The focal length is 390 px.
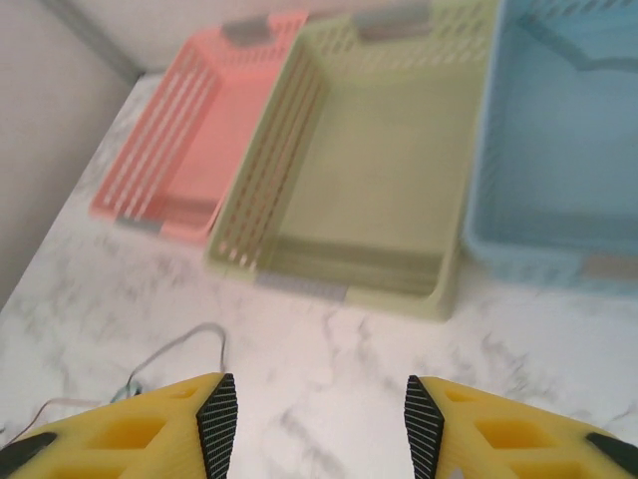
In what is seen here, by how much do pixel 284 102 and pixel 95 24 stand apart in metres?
0.530

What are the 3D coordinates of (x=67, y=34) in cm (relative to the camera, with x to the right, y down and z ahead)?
(-44.8, -37.1, 69.4)

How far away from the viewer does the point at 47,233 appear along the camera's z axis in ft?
2.337

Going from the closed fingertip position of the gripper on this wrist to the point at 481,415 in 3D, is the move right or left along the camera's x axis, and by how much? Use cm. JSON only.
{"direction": "right", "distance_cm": 2.9}

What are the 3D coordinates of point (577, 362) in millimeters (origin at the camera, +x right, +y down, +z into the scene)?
(177, 82, 267)

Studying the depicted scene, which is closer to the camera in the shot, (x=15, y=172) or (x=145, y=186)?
(x=145, y=186)

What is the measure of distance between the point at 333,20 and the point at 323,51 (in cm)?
3.8

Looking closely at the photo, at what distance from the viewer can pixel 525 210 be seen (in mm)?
322

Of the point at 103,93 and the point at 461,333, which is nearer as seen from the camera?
the point at 461,333

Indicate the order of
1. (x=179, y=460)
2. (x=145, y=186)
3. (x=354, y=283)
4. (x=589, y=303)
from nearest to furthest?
(x=179, y=460) < (x=589, y=303) < (x=354, y=283) < (x=145, y=186)

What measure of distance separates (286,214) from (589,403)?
308 millimetres

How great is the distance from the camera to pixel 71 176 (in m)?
0.734

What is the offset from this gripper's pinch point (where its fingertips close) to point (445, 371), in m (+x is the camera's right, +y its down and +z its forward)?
(0.096, 0.064, 0.208)

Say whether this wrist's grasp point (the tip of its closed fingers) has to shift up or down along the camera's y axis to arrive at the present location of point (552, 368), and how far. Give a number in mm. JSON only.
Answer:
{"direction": "down", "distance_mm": 52}

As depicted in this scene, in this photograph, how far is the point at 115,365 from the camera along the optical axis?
0.456m

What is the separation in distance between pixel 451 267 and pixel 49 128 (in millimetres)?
748

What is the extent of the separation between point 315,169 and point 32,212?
1.832ft

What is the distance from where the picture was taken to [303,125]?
45.2 centimetres

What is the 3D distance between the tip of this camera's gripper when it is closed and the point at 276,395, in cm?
28.2

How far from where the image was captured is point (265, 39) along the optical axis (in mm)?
502

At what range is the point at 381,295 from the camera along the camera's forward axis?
10.20 inches

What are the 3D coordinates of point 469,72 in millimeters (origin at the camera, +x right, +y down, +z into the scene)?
(153, -174, 399)

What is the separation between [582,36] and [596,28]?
0.012m

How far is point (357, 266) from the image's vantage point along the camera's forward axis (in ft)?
1.206

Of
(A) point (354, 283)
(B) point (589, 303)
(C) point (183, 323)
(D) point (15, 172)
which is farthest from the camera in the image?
(D) point (15, 172)

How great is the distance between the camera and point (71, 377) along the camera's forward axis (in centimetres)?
48.0

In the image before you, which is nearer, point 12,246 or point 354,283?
point 354,283
